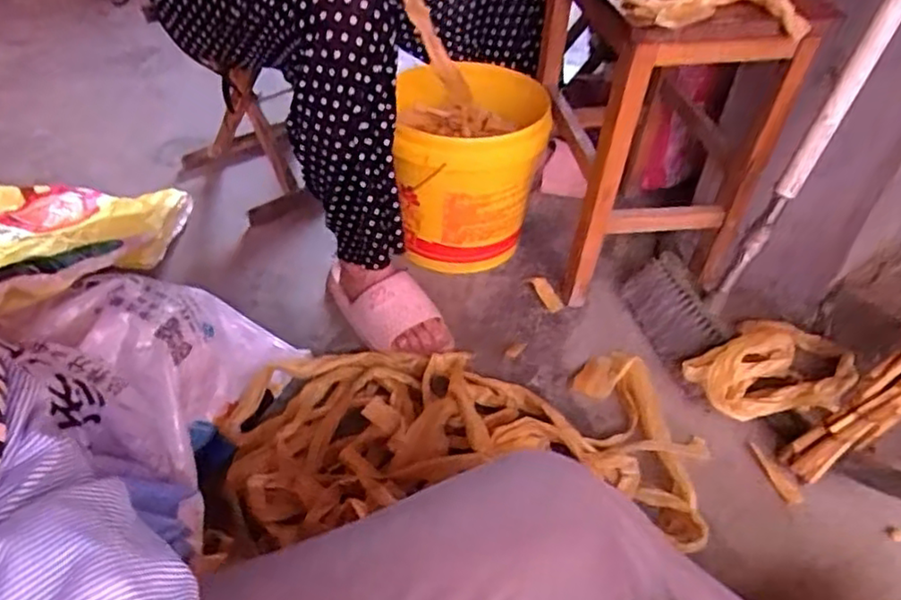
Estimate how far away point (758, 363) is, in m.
0.850
